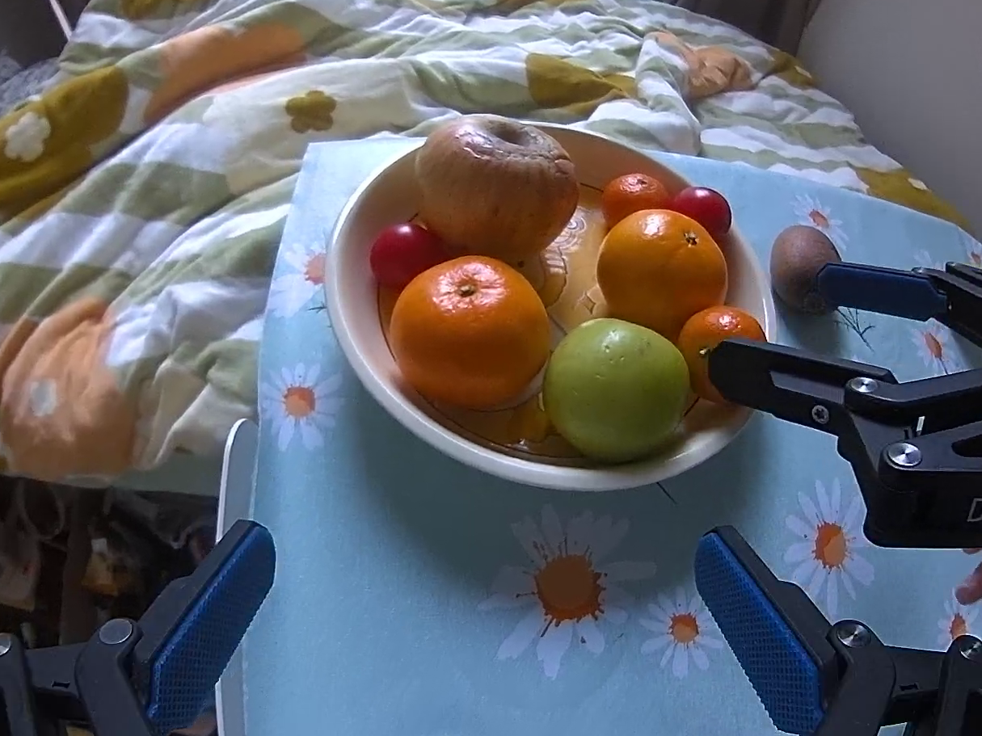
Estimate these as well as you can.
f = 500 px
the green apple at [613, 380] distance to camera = 153 millimeters
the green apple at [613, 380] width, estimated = 49 millimeters
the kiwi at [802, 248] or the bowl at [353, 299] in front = The bowl
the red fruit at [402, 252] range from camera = 199 millimeters
